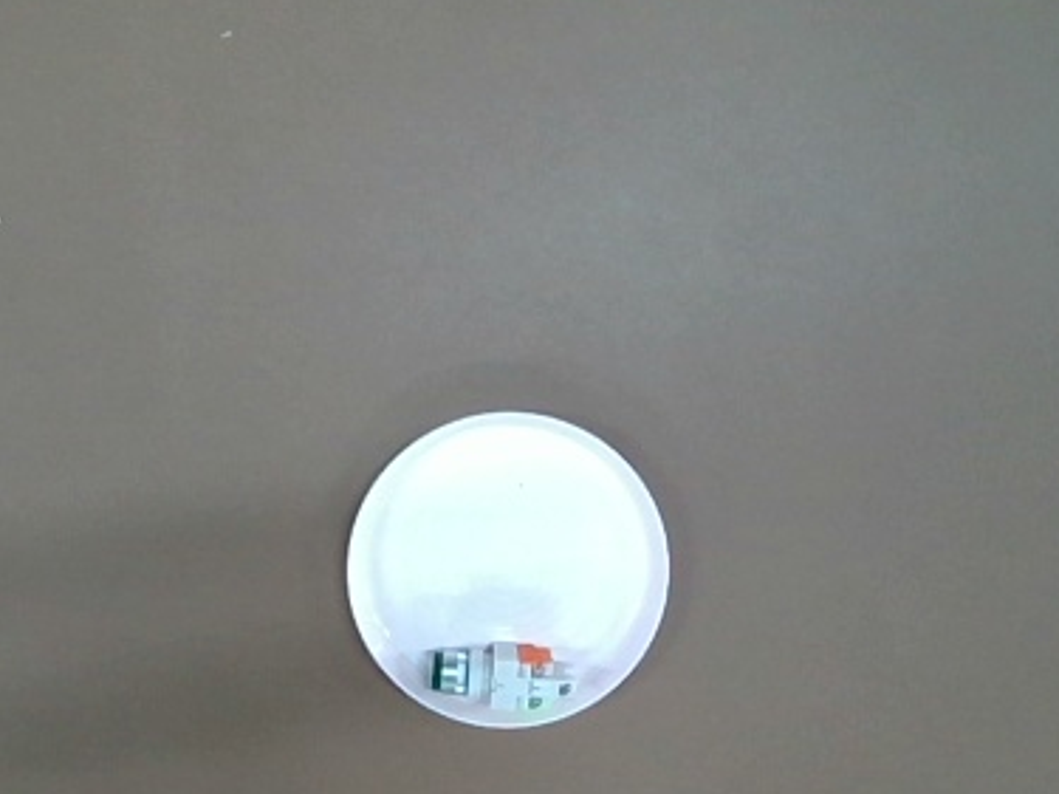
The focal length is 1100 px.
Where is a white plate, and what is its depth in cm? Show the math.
Pixel: (509, 532)
Endpoints: (348, 570), (667, 570)
Apparent span = 667 - 348 = 319 px
Physical span ~ 18.5 cm
Distance = focal length * physical span / apparent span = 1100 * 18.5 / 319 = 63.8 cm
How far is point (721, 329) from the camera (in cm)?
62.2
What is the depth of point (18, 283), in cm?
63.0
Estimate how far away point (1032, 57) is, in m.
0.597
